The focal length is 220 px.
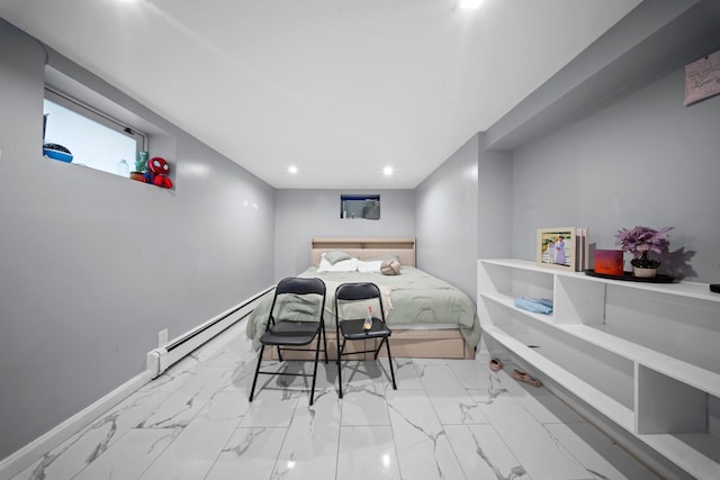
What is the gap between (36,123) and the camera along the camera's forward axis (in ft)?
4.19

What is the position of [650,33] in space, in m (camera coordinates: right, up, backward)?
(1.33, 0.95, -1.02)

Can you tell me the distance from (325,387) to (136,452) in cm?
113

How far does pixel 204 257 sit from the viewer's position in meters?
2.58

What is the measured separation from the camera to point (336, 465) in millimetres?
1200

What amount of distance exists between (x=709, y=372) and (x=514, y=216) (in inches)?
61.8

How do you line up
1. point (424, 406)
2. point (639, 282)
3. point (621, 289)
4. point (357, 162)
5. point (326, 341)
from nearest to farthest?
point (639, 282), point (621, 289), point (424, 406), point (326, 341), point (357, 162)

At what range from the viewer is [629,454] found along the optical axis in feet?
4.08

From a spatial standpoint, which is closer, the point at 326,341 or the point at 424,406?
the point at 424,406

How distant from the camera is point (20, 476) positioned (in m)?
1.14

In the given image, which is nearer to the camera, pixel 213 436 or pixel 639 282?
pixel 639 282

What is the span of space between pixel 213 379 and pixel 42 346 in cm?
103

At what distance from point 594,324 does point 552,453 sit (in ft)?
2.61

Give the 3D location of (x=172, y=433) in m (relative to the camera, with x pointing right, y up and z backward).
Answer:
(-1.17, -1.21, -1.39)

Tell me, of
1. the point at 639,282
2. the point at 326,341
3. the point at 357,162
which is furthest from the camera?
the point at 357,162

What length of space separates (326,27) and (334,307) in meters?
1.98

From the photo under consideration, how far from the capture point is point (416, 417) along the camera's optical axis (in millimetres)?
1522

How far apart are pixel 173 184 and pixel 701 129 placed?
12.0 feet

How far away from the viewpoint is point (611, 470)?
1164mm

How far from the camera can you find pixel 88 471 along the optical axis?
1.16 m

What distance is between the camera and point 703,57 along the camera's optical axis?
1046 millimetres

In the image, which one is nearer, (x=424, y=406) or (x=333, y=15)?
(x=333, y=15)

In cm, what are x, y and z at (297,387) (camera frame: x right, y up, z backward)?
(-51, -121, -182)
